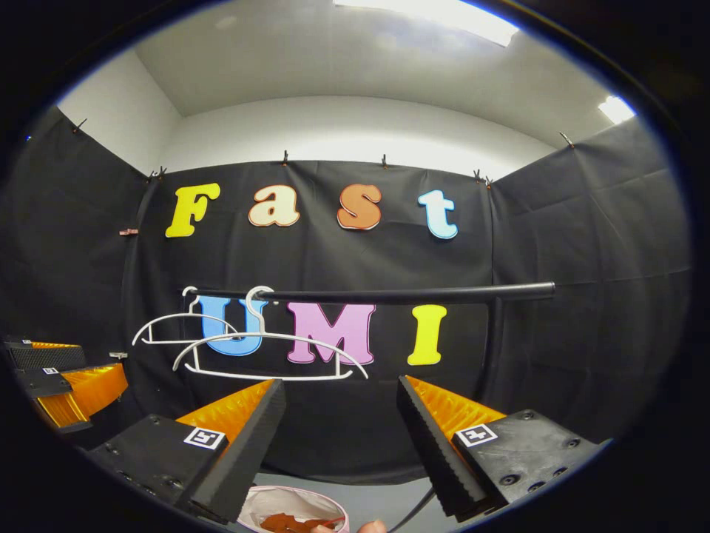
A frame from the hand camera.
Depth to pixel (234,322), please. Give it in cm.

Close to 88.4 cm.

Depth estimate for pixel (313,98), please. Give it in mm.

Approximately 1417 mm.

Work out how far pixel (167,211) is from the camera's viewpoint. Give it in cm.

Looks like 86.1 cm.

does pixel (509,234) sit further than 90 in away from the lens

Nope.

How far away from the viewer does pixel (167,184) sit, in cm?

I'd say 87.2 cm.

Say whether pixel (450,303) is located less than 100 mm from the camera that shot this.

Nope.

